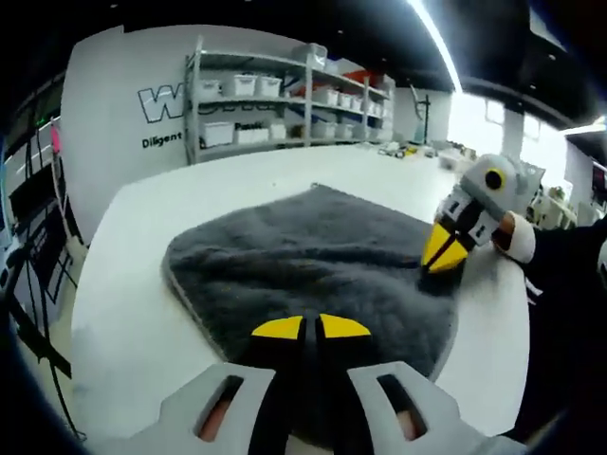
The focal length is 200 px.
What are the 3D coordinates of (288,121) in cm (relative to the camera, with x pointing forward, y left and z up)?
(300.2, 29.9, 173.3)

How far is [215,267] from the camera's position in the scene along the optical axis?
193 millimetres

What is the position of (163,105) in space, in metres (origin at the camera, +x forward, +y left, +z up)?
(1.612, 1.712, 1.445)

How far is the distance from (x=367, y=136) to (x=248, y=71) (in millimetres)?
2750

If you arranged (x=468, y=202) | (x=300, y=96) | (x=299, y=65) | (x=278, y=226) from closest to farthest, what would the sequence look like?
1. (x=468, y=202)
2. (x=278, y=226)
3. (x=299, y=65)
4. (x=300, y=96)

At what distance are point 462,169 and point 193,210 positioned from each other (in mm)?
1139

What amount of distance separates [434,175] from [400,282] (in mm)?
811

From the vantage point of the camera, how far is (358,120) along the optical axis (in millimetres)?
4093

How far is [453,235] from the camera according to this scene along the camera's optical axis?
17.9 cm

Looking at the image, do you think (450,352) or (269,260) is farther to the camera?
(269,260)

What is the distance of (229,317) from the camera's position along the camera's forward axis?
148mm

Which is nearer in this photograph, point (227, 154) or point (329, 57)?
point (227, 154)

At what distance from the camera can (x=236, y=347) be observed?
127 mm

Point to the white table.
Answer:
[132, 314]

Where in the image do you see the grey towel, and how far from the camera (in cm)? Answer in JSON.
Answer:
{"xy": [303, 251], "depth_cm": 22.4}

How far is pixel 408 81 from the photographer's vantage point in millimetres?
4161

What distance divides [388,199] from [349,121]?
4.26 metres

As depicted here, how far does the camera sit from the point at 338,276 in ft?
0.62

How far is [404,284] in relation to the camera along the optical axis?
0.608 ft
